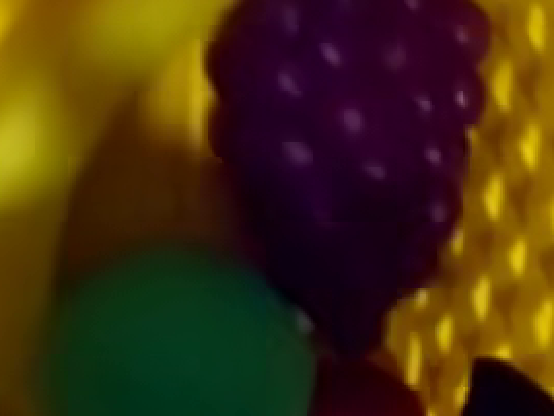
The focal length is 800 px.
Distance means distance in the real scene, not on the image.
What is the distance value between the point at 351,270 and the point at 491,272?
0.046 meters

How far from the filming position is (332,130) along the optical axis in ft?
0.570

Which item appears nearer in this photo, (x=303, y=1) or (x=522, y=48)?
(x=303, y=1)

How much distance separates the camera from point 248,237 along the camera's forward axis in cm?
19.8

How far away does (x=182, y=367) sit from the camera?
0.158m

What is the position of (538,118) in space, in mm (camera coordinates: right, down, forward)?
(65, -22, 193)

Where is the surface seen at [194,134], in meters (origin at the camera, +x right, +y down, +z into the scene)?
(-0.020, -0.018, 0.196)

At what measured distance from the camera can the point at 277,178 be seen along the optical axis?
0.181 meters

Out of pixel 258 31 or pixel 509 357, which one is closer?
pixel 258 31

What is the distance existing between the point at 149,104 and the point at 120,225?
31mm

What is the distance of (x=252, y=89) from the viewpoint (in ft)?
0.582

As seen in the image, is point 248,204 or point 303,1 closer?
point 303,1

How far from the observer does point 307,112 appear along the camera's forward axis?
0.173 meters

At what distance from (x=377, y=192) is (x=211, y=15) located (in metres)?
0.058

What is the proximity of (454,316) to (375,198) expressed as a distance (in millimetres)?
54

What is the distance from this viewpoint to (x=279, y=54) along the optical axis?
17.2 cm

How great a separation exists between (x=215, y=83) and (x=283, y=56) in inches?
0.90

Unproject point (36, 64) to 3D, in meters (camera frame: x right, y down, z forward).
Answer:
(-0.055, -0.033, 0.176)

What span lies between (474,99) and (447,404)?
86 millimetres

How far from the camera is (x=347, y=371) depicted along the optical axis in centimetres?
19.6

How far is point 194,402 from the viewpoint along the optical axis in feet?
0.515
